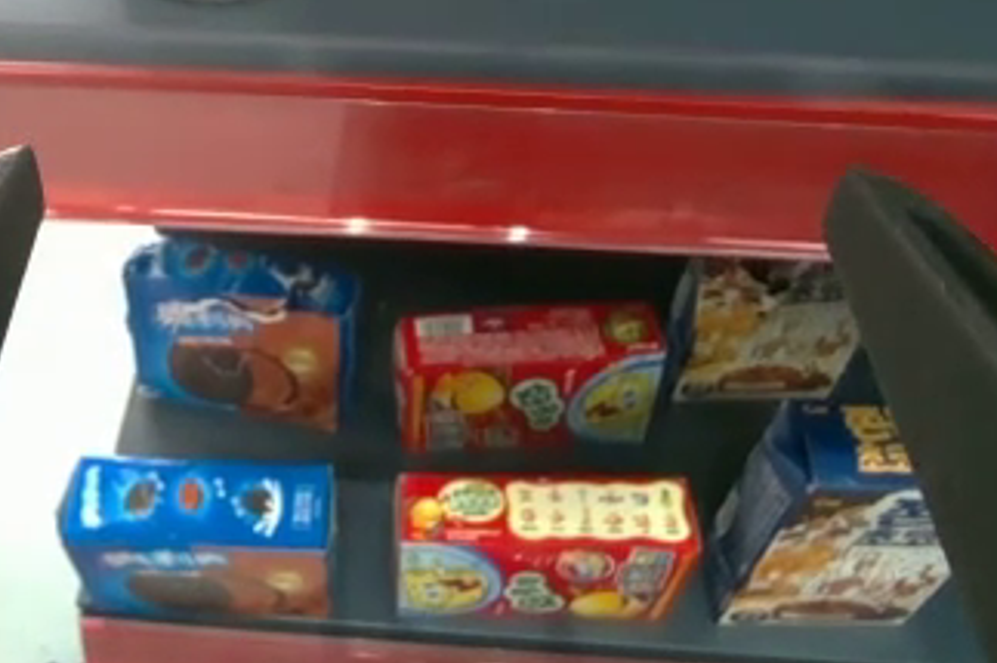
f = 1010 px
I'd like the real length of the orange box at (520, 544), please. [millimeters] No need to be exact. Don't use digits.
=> one hundred forty-five millimetres
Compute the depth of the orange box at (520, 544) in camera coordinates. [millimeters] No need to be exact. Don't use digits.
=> four hundred eighty-eight millimetres
